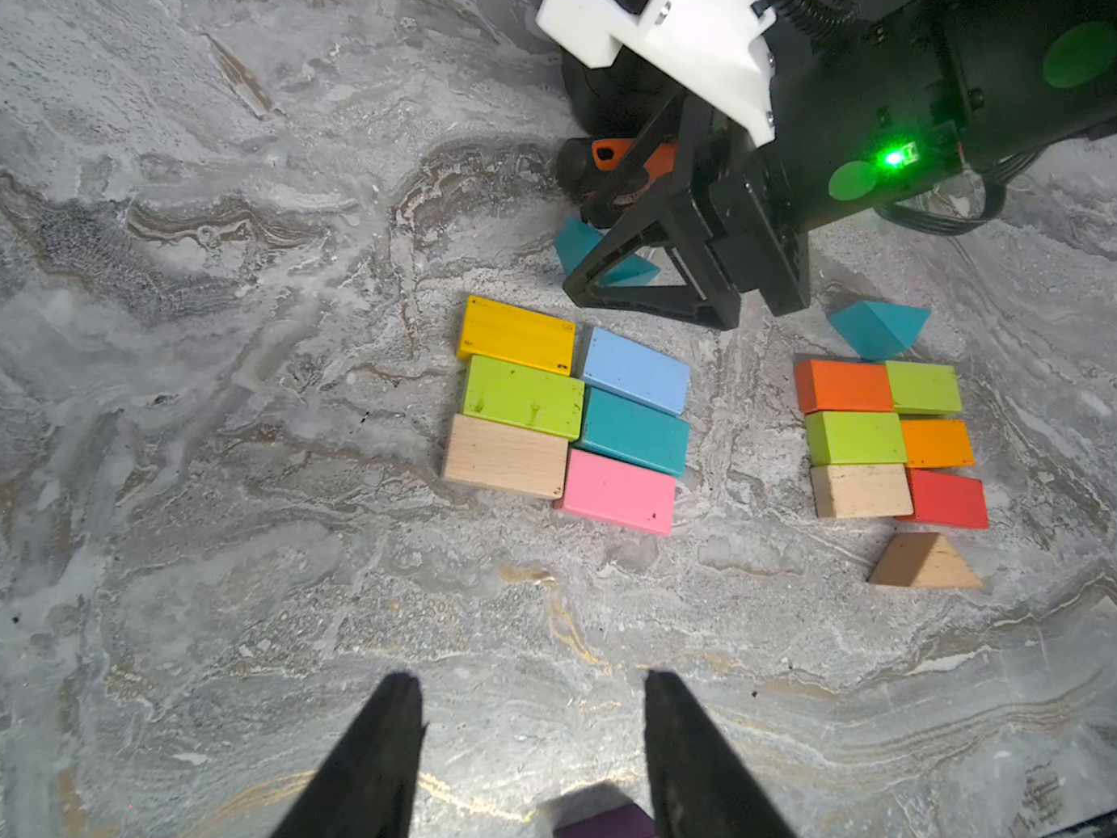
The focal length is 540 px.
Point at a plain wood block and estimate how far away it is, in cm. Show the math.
Location: (506, 459)
Endpoints: (448, 447), (565, 468)
Apparent size = √((565 − 448)² + (468 − 447)²) = 119 px
Physical size ≈ 5.9 cm
Depth = focal length × physical size / apparent size = 540 × 5.9 / 119 = 26.8 cm
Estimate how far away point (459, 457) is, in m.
0.257
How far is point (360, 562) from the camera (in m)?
0.247
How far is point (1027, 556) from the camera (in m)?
0.366
